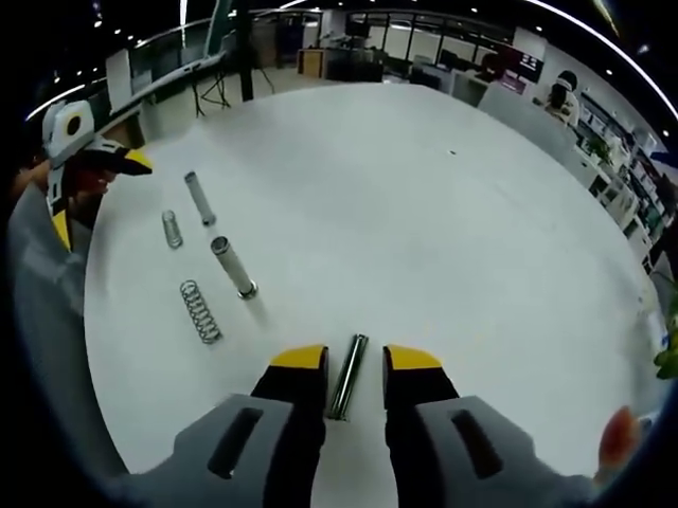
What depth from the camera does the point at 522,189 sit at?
11.98 inches

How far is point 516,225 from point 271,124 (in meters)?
0.44

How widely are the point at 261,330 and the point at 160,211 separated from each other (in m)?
0.21

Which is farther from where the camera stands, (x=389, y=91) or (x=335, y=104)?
(x=389, y=91)

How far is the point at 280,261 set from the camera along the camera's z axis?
176mm

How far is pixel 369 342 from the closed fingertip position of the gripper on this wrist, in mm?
20

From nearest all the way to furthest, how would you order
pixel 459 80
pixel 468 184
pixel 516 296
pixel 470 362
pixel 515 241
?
1. pixel 470 362
2. pixel 516 296
3. pixel 515 241
4. pixel 468 184
5. pixel 459 80

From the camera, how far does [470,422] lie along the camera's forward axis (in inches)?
1.74

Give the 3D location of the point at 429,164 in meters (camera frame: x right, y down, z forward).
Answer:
(0.121, -0.128, 0.298)

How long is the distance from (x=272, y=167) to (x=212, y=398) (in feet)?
0.84

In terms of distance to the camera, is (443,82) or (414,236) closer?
(414,236)

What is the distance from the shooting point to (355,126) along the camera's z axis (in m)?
0.36

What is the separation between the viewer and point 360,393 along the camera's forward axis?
0.394ft

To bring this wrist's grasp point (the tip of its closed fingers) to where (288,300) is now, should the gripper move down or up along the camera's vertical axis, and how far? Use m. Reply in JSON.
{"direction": "up", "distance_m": 0.026}

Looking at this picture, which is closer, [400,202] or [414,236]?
[414,236]

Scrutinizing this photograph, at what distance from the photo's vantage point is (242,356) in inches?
5.01

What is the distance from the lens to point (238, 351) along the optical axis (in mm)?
129

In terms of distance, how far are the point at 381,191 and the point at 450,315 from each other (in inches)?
6.02

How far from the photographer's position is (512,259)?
0.651 ft

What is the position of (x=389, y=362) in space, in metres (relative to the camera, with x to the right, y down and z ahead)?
(0.019, 0.051, 0.092)

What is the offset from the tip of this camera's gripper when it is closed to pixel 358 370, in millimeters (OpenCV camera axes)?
(3, 14, 3)

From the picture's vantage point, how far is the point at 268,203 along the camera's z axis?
0.22 metres

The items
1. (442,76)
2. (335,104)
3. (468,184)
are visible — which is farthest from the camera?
(442,76)

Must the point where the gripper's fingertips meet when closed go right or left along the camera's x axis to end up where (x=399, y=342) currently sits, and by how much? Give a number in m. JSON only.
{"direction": "right", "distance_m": 0.032}

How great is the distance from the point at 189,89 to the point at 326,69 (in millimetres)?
3144

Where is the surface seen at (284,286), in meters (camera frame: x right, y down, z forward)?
(-0.047, 0.026, 0.163)

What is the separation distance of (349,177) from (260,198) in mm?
105
